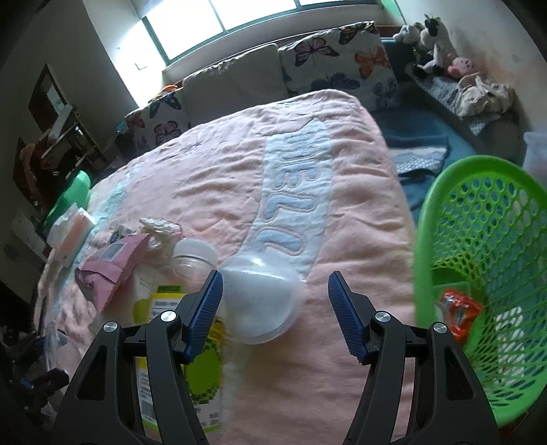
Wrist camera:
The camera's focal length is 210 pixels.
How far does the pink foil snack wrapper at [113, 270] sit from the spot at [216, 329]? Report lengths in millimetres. About 88 mm, straight-line.
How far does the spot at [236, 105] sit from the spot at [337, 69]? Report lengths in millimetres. About 541 mm, straight-line.
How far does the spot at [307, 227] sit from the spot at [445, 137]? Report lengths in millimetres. About 833 mm, straight-line.
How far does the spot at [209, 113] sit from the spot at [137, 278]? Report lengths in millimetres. About 1110 mm, straight-line.
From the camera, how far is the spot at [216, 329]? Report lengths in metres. It's about 0.139 m away.
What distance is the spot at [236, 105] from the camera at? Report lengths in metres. Close to 0.962 m.
